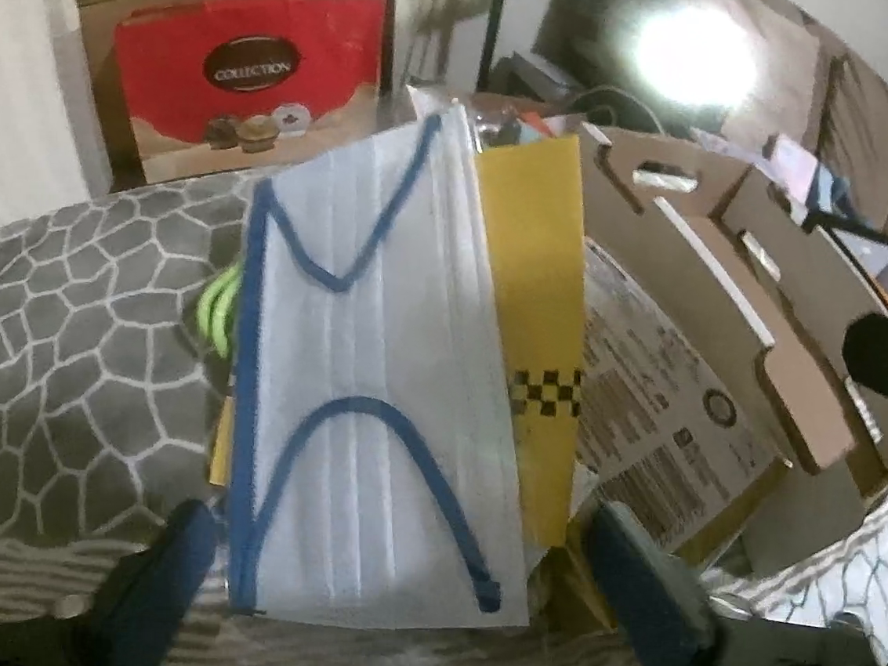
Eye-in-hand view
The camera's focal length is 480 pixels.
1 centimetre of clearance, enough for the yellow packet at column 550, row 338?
No.
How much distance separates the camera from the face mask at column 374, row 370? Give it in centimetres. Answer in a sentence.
The estimated depth of the face mask at column 374, row 370 from the camera is 14.3 centimetres.
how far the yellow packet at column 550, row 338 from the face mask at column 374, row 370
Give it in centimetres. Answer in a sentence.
In the real scene, the yellow packet at column 550, row 338 and the face mask at column 374, row 370 are separated by 5.2 centimetres, point to point.
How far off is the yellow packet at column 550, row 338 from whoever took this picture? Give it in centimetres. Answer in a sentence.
The yellow packet at column 550, row 338 sits 12.2 centimetres from the camera.
